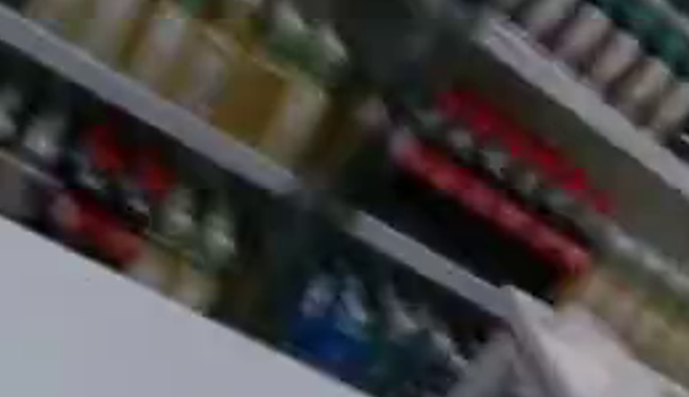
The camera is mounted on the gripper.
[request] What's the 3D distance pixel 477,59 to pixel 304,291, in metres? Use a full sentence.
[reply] The 3D distance between pixel 477,59 and pixel 304,291 comes to 0.571 m.
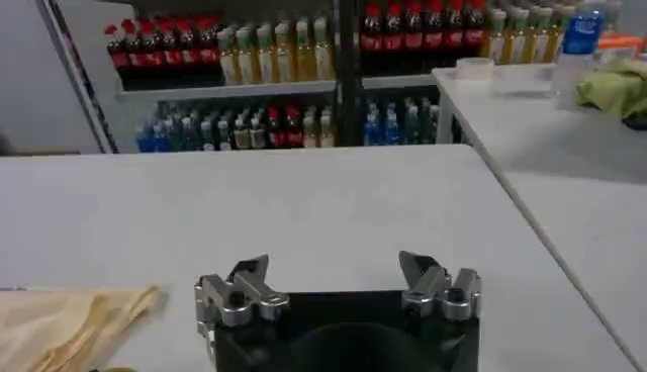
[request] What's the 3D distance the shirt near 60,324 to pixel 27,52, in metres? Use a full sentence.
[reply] The 3D distance between the shirt near 60,324 and pixel 27,52 comes to 2.350 m.
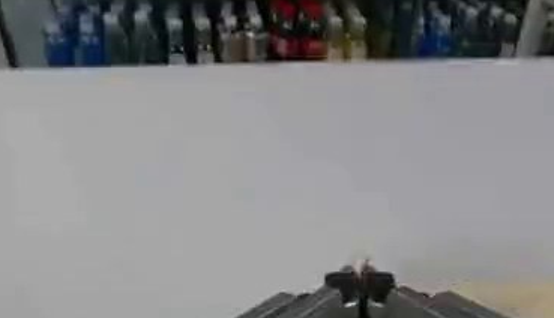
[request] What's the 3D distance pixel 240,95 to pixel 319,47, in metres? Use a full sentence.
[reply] The 3D distance between pixel 240,95 and pixel 319,47 comes to 0.901 m.
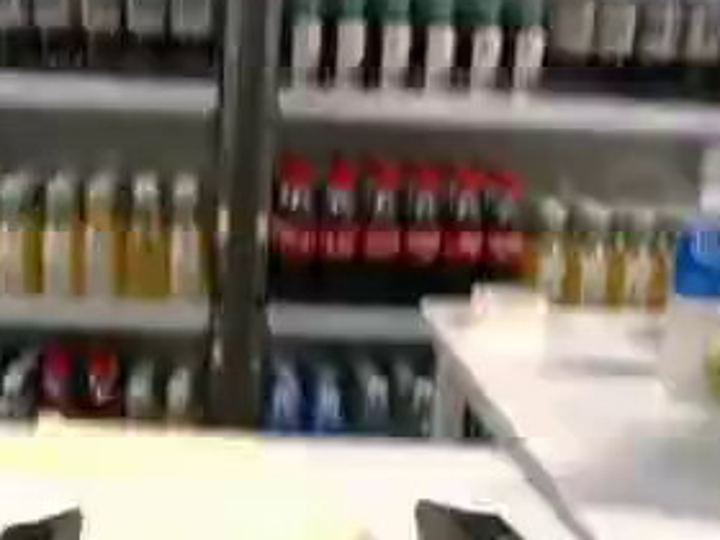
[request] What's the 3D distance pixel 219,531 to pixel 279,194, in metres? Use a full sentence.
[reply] The 3D distance between pixel 219,531 and pixel 279,194 comes to 0.965 m.
